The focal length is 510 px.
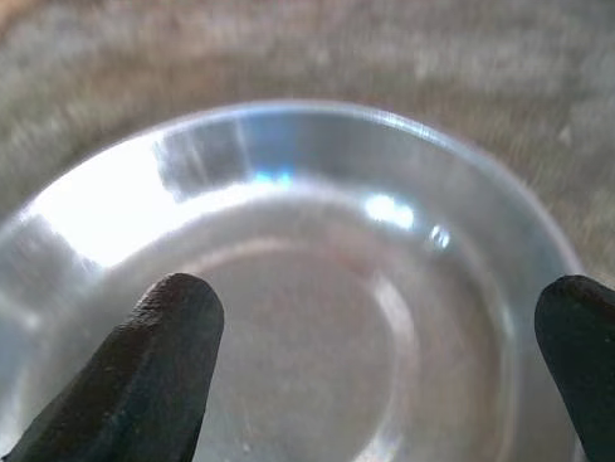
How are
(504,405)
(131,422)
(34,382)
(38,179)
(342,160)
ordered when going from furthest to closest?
(38,179), (342,160), (34,382), (504,405), (131,422)

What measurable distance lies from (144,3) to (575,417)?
328 mm

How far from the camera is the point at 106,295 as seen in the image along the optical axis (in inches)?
6.98

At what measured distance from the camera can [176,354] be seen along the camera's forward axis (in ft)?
0.26

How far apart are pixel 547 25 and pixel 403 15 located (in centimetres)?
7.2

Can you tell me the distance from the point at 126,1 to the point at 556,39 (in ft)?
0.83

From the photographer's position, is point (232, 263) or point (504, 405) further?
point (232, 263)

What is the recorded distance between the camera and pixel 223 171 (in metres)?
0.19

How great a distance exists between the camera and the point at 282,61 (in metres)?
0.26

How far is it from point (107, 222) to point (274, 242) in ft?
0.19

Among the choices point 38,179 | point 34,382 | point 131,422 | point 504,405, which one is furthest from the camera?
point 38,179

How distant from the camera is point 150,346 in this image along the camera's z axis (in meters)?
0.07

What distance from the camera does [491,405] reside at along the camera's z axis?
12.8 cm

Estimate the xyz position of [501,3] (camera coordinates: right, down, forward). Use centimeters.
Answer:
(10.1, -11.8, 26.3)

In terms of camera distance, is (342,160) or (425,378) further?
(342,160)

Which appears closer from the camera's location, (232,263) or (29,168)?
(232,263)

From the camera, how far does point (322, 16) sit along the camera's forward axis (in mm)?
279

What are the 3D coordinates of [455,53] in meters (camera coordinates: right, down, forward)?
(0.070, -0.084, 0.241)

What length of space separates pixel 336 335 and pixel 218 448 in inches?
1.78

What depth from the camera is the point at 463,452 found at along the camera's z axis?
0.12 m

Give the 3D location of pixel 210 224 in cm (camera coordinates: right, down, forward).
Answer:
(-3.5, -0.2, 18.9)

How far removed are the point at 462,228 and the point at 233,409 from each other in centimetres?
9.0

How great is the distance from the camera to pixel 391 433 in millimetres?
131
